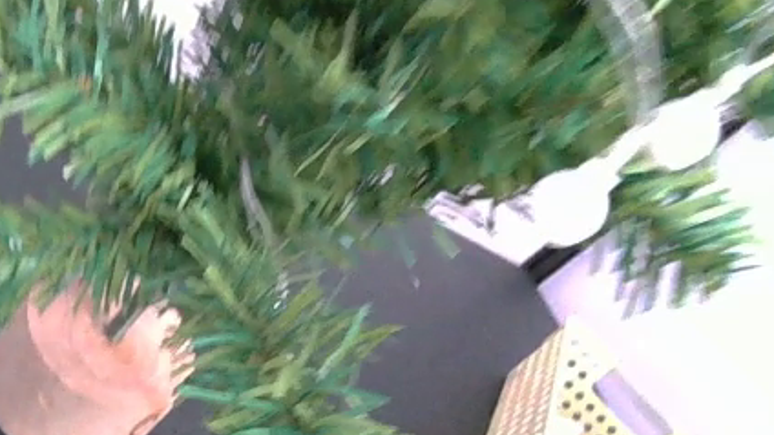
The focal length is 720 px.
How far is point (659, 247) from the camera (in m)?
0.182
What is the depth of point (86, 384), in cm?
28.5
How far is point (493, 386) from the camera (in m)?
0.657
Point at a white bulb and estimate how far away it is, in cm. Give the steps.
Position in the image: (685, 128)
Edge pixels: (648, 146), (720, 119)
Apparent span = √((720 - 648)² + (146 - 119)²) = 77 px
Actual span ≈ 1.7 cm
Distance from the camera = focal length · actual span / apparent span = 720 · 1.7 / 77 = 15.9 cm
